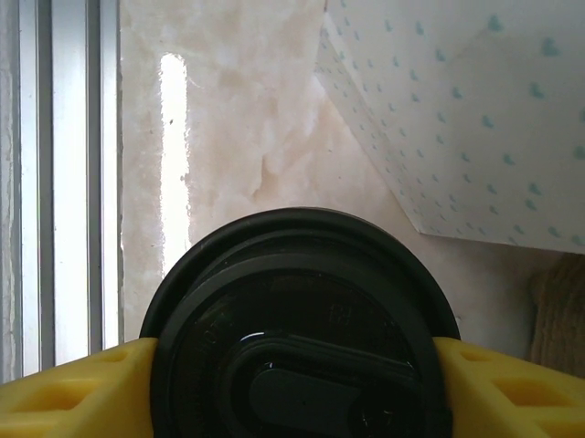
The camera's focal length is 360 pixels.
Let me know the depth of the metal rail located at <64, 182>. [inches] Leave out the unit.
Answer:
8.1
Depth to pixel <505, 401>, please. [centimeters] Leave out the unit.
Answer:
6.2
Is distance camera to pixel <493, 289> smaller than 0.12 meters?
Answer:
nope
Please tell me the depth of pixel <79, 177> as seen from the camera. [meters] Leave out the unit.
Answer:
0.206
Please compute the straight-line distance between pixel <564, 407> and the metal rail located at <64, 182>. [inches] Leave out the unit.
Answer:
9.3
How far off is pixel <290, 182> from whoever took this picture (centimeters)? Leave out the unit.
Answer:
20.8
